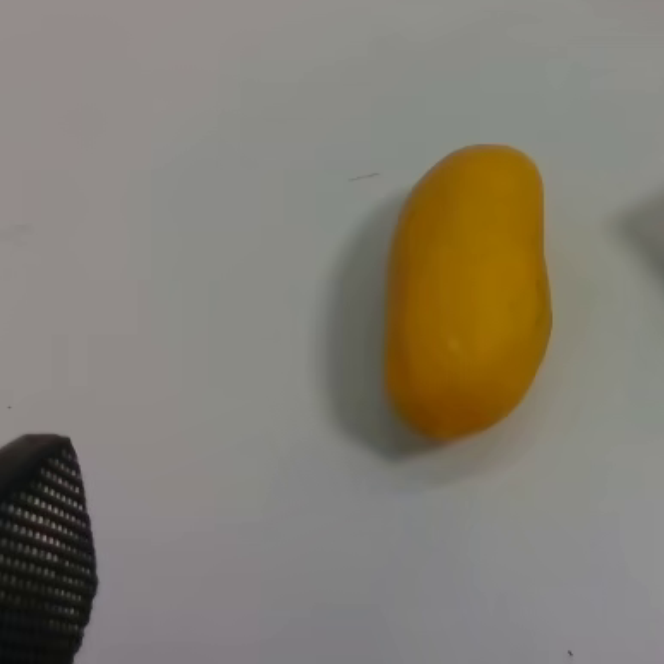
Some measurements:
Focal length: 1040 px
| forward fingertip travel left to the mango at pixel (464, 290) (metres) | 0.160 |
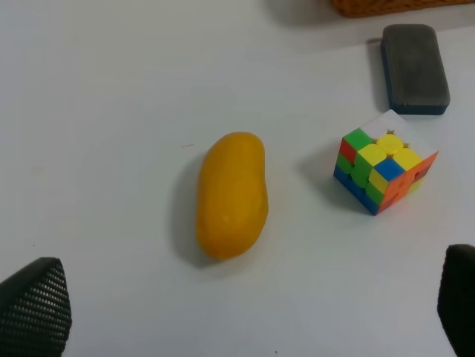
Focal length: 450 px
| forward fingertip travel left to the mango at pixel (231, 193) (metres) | 0.182 |
